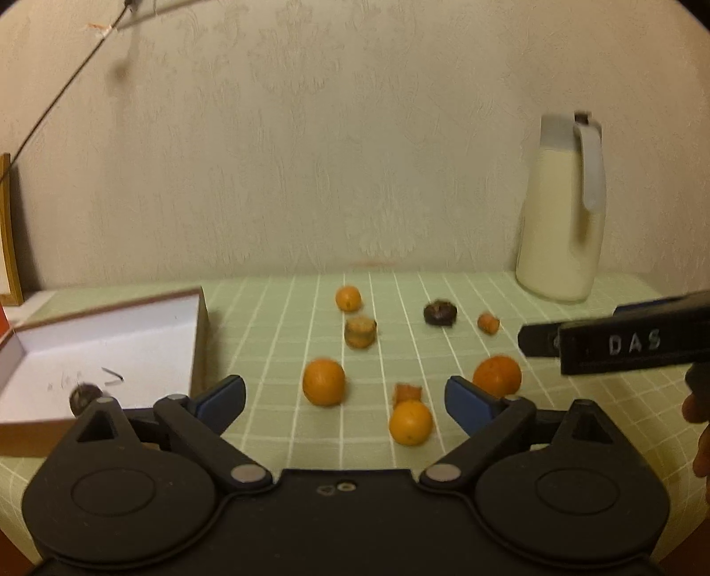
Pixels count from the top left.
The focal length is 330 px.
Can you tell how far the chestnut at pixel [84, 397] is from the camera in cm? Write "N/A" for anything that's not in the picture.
22.6 cm.
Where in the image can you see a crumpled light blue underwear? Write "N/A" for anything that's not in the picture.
N/A
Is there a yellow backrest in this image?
no
